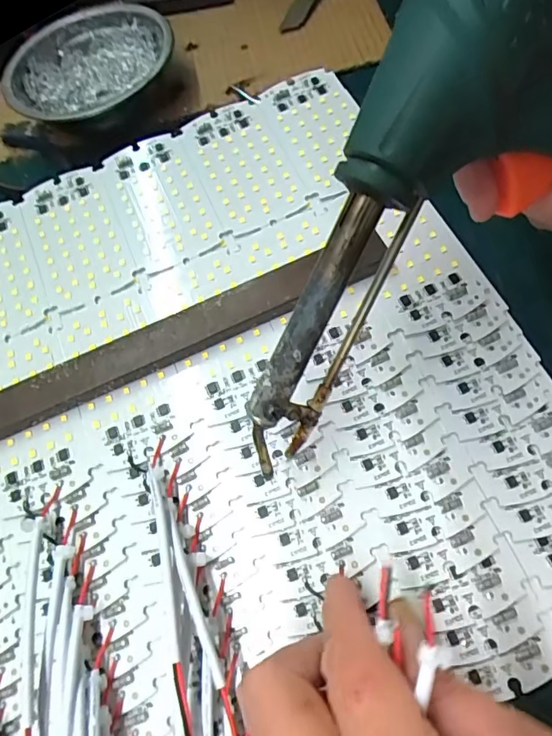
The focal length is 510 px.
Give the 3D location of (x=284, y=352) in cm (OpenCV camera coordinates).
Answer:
(0.3, -0.5, 17.5)

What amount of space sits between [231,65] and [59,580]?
389mm

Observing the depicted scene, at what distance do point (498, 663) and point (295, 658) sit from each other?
0.286 feet

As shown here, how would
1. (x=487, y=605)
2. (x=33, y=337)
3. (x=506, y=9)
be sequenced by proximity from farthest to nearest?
1. (x=33, y=337)
2. (x=487, y=605)
3. (x=506, y=9)

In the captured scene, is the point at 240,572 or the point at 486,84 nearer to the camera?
the point at 486,84

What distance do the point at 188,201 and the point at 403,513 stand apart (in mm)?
195

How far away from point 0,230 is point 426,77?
0.244 meters

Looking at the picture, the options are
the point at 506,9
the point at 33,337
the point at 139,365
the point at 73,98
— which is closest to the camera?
the point at 506,9

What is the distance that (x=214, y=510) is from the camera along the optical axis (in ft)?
0.725

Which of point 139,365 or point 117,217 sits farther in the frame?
point 117,217

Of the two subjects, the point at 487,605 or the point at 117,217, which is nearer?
the point at 487,605

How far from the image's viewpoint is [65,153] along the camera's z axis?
1.231 feet

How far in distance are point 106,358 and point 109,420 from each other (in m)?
0.029

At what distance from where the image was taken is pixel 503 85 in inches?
5.72

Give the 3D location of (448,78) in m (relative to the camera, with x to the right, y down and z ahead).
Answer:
(0.048, -0.081, 0.142)

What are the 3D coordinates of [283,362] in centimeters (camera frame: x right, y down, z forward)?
(0.2, -0.2, 17.5)

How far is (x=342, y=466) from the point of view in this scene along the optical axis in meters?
0.222

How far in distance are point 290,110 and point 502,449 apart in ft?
0.716

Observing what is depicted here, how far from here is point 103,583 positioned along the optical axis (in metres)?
0.215

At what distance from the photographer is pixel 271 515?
0.717 ft

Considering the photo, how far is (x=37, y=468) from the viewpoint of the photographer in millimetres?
230

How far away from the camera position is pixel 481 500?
0.214m

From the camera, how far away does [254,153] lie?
28.4 centimetres
